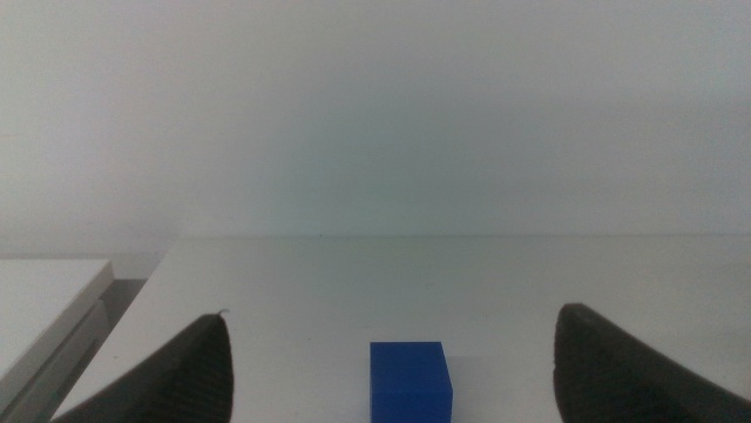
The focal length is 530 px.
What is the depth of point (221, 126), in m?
0.60
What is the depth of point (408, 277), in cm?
55.9
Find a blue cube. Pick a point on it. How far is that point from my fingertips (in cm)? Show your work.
Where the fingertips would meet: pixel (397, 342), depth ≈ 11.9 cm
Blue cube: pixel (411, 382), depth ≈ 33.2 cm
Ahead = object depth - fingertip depth = 33.2 - 11.9 = 21.3 cm
Right of the fingertips ≈ 1.5 cm
Down from the fingertips ≈ 7.6 cm
Total distance = sqrt(ahead^2 + right^2 + down^2) = sqrt(21.3^2 + 1.5^2 + 7.6^2) = 22.7 cm
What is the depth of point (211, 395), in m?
0.10
